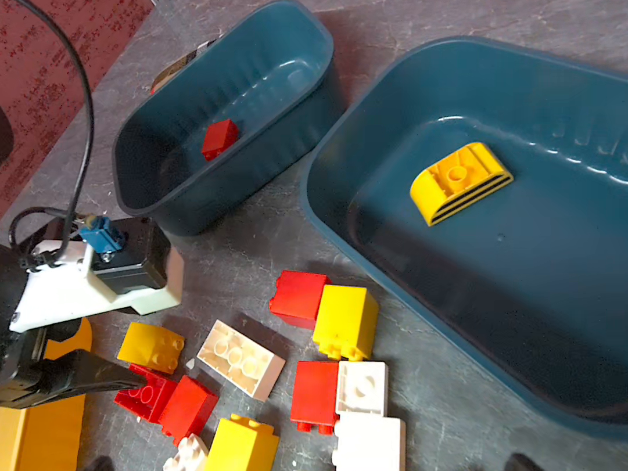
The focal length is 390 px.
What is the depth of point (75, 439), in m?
0.348
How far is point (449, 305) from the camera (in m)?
0.261
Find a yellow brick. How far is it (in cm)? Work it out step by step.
Location: (244, 446)
Edges: (211, 449), (271, 468)
Size in pixels = √((271 - 211)² + (468 - 449)²) = 63 px
True size ≈ 4.2 cm
Distance from the camera = focal length × true size / size in pixels = 390 × 4.2 / 63 = 26.0 cm
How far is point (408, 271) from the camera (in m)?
0.284
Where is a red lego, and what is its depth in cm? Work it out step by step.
Location: (294, 305)
Edges: (288, 323), (306, 273)
Size in pixels = √((306 - 288)² + (323 - 273)²) = 53 px
True size ≈ 3.7 cm
Distance from the camera = focal length × true size / size in pixels = 390 × 3.7 / 53 = 27.2 cm
